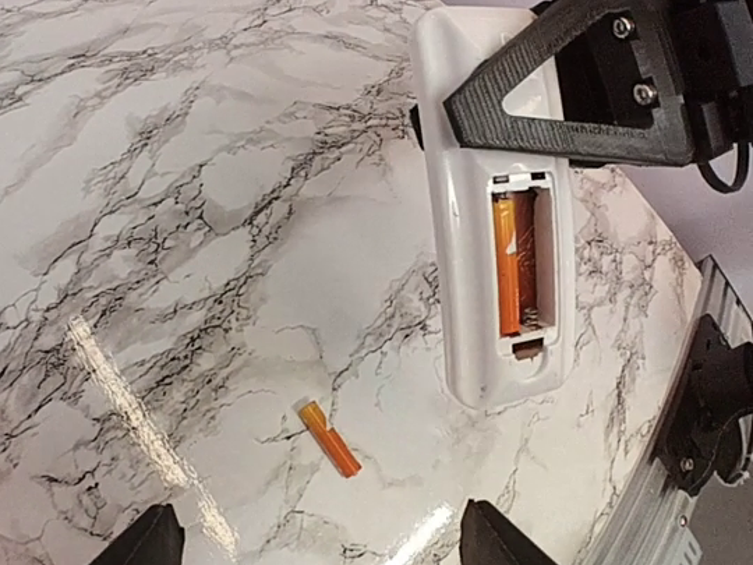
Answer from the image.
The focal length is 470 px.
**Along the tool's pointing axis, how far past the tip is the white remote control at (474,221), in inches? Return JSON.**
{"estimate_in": 2.4}

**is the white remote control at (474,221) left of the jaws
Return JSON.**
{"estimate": false}

